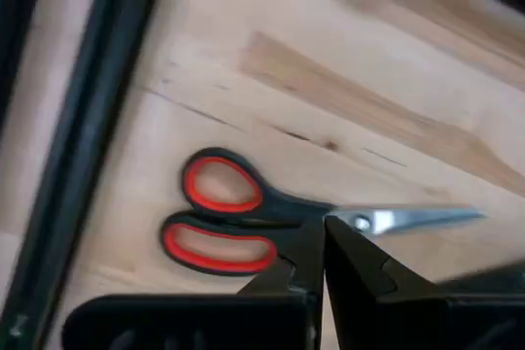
From the tips of the fingers, how far is it to the scissors at column 269, row 223 in cm?
Answer:
Around 7.9 cm to the scissors at column 269, row 223.
